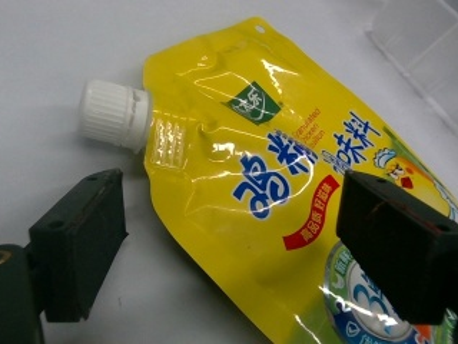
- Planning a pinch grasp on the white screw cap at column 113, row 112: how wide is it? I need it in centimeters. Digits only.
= 2.2
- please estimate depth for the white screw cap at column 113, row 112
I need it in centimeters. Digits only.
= 10.2
